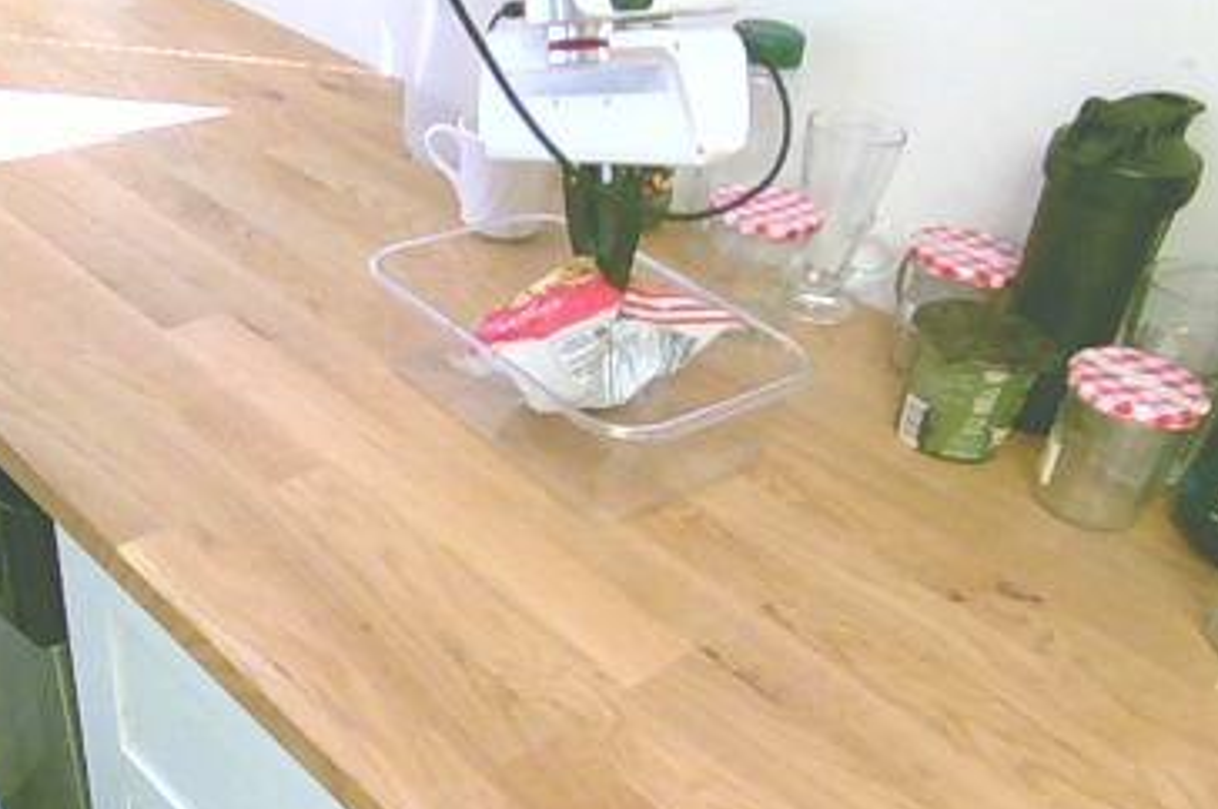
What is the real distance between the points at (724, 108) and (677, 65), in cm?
3.5
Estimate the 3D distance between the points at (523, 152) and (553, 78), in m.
0.052
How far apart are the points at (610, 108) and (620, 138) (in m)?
0.019
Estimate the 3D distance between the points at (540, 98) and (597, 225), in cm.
8.5
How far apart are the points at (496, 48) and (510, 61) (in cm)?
1.5
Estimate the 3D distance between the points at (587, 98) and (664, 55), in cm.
6.7
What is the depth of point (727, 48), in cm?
70.6
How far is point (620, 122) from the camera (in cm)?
75.1
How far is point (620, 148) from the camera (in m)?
0.756
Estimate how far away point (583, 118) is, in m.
0.773
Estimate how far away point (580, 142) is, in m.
0.780
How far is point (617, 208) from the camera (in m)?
0.784
